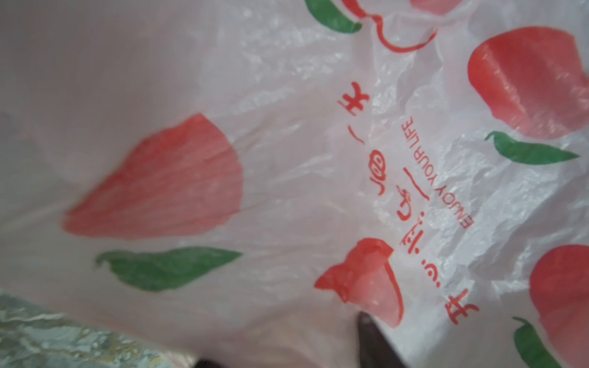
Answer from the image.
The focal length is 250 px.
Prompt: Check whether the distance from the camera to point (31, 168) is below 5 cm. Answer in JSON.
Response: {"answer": false}

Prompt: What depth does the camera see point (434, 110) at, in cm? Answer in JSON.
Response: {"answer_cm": 14.0}

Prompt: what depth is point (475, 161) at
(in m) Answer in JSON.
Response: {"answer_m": 0.149}

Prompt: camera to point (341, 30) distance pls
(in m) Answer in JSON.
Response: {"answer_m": 0.117}

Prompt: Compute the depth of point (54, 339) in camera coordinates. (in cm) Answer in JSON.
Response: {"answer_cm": 11.3}

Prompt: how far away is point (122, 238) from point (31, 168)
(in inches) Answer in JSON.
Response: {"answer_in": 1.9}

